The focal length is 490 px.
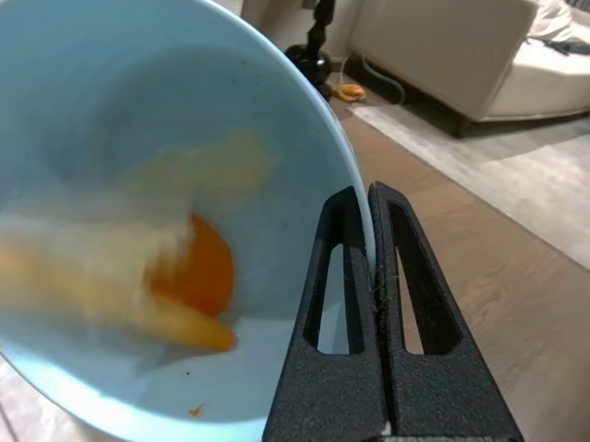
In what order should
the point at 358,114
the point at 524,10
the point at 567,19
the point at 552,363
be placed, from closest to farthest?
the point at 552,363
the point at 524,10
the point at 358,114
the point at 567,19

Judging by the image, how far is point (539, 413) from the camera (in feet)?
3.524

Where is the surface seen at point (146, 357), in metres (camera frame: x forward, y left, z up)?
(0.158, 0.047, -0.043)

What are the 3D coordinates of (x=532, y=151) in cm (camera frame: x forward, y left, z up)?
(275.0, -139.4, 40.8)

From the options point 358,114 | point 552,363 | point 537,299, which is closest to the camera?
point 552,363

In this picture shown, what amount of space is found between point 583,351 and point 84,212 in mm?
1538

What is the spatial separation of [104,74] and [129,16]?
0.074 ft

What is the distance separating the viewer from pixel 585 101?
308.1 centimetres

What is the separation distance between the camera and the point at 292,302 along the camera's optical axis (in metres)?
0.153

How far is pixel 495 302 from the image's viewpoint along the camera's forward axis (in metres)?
1.415

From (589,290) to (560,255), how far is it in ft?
0.658

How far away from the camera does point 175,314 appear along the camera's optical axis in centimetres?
16.4

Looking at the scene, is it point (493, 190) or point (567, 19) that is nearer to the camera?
point (493, 190)

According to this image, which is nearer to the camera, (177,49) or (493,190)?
(177,49)

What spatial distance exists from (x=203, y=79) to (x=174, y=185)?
0.037m

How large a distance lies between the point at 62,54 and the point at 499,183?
2269mm

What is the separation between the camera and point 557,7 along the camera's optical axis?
3279 mm

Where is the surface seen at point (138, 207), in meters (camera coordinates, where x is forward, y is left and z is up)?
(0.162, 0.051, 0.005)

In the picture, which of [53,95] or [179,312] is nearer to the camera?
[53,95]

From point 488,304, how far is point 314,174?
1402 mm

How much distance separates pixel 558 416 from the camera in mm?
1086

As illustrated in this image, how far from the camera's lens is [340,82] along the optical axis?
2434 mm

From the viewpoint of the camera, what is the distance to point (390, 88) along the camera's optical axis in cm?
257.6
